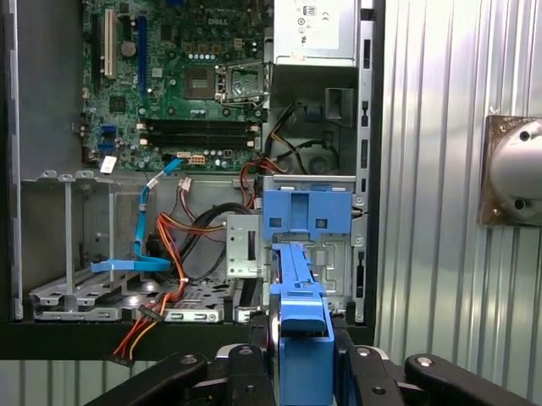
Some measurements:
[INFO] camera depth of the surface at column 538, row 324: 49.8 cm.
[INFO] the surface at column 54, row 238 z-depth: 38.9 cm.
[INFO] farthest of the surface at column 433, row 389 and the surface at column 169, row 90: The surface at column 169, row 90.
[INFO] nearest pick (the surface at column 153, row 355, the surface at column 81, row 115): The surface at column 153, row 355.
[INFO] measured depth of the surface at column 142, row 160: 45.3 cm.
